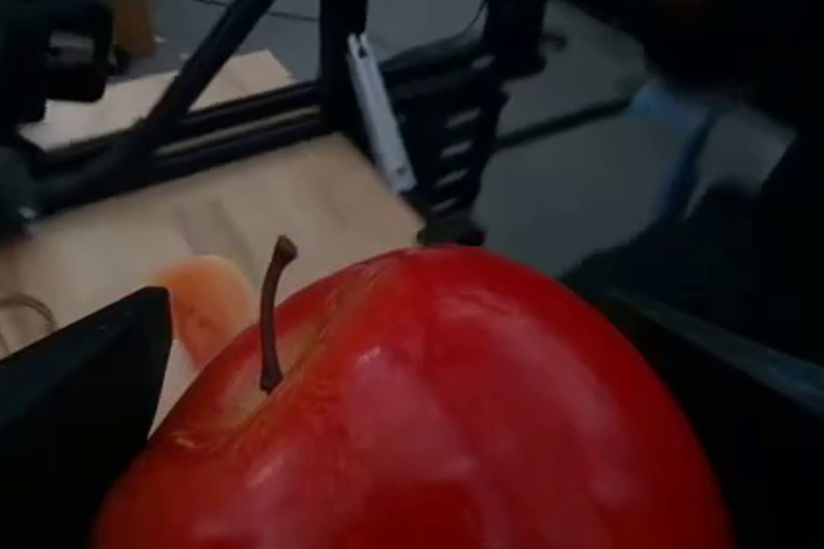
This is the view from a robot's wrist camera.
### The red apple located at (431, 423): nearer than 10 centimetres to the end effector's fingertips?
Yes

